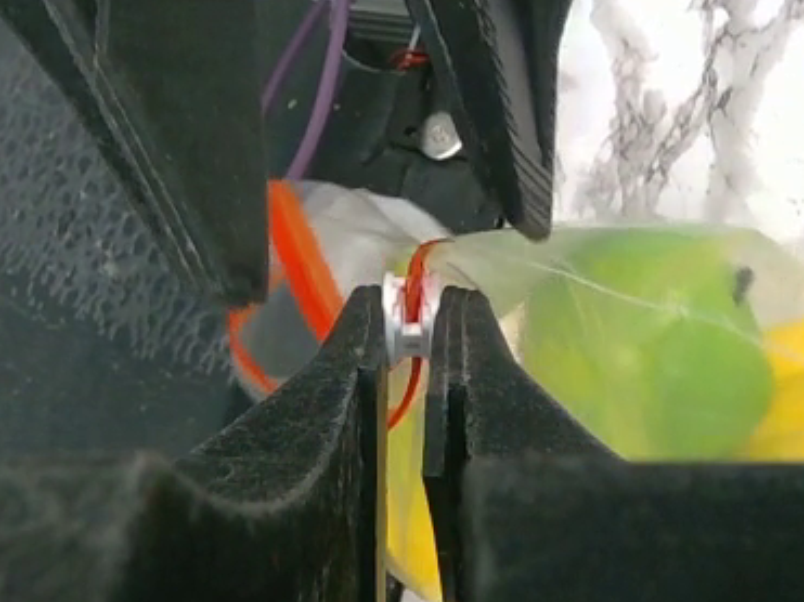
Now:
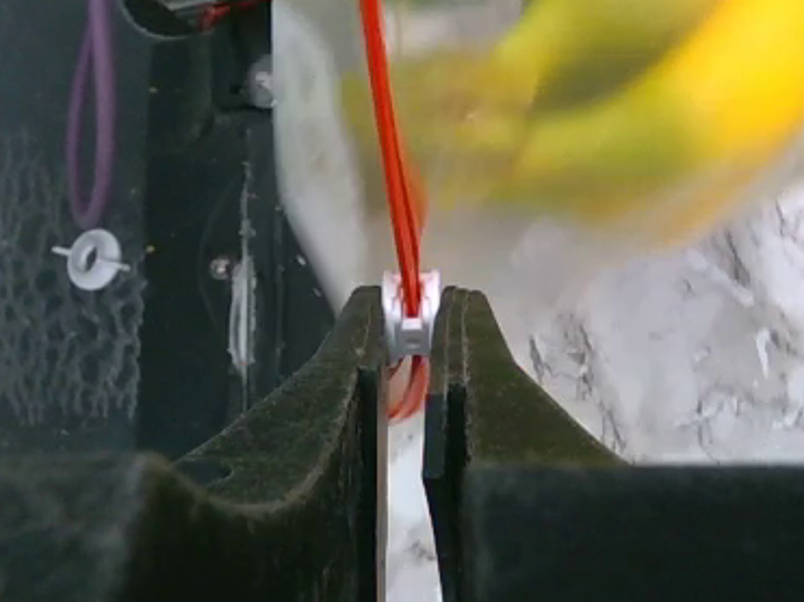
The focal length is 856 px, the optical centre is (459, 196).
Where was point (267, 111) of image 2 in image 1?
[431, 161]
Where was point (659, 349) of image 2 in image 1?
hidden
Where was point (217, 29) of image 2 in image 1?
[409, 73]
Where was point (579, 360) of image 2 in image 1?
hidden
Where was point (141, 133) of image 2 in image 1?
[315, 140]
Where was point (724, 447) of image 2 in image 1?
hidden
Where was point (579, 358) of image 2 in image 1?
hidden
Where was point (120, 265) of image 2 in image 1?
hidden
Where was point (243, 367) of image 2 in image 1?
hidden
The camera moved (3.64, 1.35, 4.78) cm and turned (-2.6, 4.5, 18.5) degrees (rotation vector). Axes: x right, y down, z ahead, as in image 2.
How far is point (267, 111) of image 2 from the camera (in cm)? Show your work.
Same point in image 1: (431, 161)
Lens distortion: small
With the camera's turn undone = (431, 161) rotated by (2.6, -4.5, -18.5) degrees = (348, 144)
Shift in x = 348 - 267 = 81 px
Pixels from centre = 348 - 459 = -111 px
Depth = (focal length * move right - pixels from centre * move ahead) / shift = (856 * 3.64 - (-111) * 4.78) / 81 = (3115.84 - (-530.58)) / 81 = 3646.42 / 81 = 45.0 cm
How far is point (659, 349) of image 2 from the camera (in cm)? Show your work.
Same point in image 1: hidden, so can't triangulate
Estimated depth ≈ 36.8 cm
